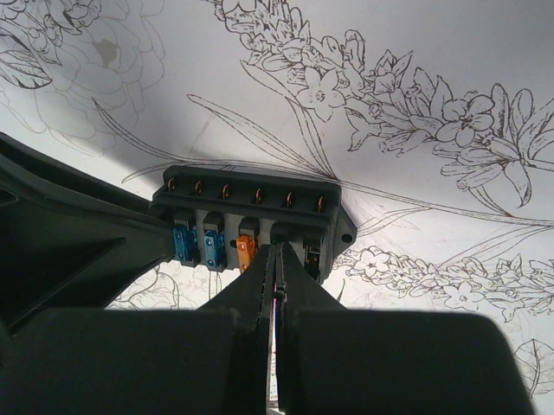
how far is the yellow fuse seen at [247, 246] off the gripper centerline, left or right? Left: 0.01 m.
